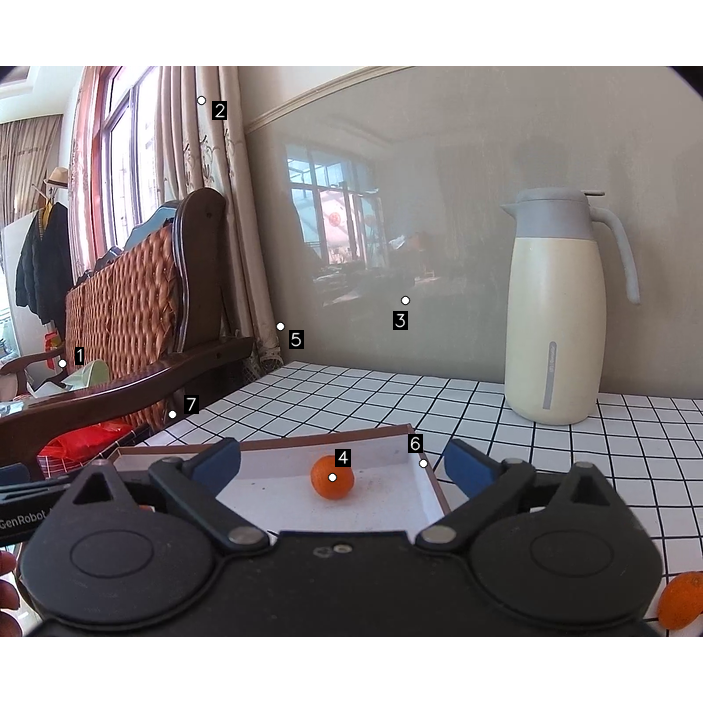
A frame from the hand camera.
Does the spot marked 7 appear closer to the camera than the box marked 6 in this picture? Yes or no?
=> No.
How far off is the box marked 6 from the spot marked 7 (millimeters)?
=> 543
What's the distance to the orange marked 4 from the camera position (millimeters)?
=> 268
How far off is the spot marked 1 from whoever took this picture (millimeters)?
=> 1547
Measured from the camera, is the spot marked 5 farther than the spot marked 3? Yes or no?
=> Yes.
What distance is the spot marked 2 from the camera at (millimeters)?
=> 536
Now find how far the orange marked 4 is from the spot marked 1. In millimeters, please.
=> 2222
